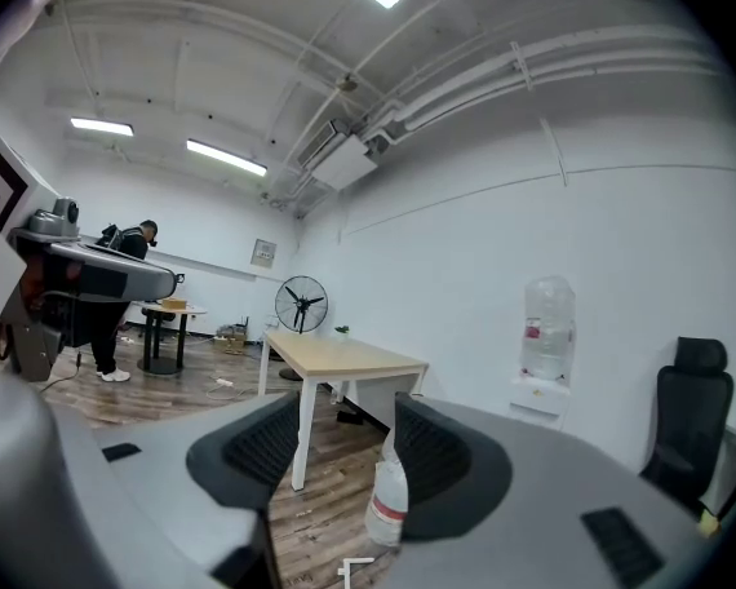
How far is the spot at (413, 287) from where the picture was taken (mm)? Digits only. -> 1668
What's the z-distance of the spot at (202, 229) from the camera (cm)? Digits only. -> 276.1
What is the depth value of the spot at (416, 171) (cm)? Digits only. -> 191.5
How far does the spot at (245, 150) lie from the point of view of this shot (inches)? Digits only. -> 92.7
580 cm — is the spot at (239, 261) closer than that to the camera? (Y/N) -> Y
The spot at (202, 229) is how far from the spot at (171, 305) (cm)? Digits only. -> 230.3
